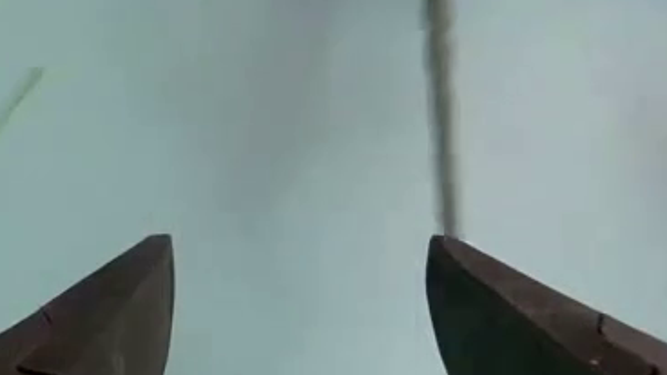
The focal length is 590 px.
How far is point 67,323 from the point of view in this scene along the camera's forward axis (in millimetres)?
67

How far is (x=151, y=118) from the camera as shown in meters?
0.414

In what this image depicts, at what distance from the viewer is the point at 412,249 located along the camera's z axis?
0.388m

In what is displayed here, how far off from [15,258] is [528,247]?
13.21 inches

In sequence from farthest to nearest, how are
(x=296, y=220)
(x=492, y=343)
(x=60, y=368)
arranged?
1. (x=296, y=220)
2. (x=492, y=343)
3. (x=60, y=368)

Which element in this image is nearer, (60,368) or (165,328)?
(60,368)

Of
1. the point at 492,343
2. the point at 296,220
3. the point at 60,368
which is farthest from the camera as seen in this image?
the point at 296,220

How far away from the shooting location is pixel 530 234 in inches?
15.58

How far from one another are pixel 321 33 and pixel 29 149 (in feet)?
0.769

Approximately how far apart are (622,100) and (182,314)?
335 mm

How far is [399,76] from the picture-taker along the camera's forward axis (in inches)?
17.09

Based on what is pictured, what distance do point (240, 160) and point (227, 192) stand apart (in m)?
0.026

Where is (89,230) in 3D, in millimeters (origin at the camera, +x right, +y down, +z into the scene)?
(-165, 30, 381)

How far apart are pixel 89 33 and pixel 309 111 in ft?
0.618

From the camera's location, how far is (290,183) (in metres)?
0.401

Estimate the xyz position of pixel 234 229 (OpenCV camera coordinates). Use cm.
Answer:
(-6.6, 2.8, 38.7)

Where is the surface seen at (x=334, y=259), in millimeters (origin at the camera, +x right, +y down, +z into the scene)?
(-1, 46, 382)

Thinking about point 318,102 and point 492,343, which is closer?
point 492,343

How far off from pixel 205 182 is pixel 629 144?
0.289m

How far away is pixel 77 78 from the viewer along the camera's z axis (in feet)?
1.393

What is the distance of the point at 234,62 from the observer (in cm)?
43.3

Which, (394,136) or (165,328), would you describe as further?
(394,136)

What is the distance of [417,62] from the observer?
1.440ft
